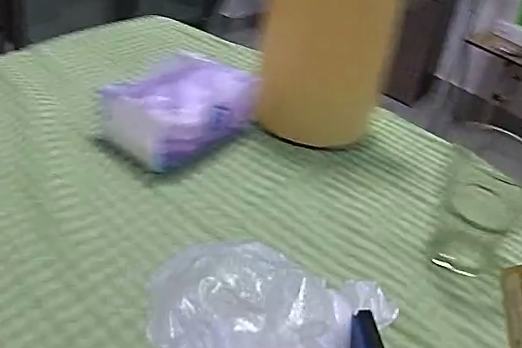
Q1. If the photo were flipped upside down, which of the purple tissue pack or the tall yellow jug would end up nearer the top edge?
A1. The purple tissue pack

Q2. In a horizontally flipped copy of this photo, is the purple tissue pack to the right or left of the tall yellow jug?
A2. Right

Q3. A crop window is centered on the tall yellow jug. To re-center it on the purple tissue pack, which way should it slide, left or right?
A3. Left

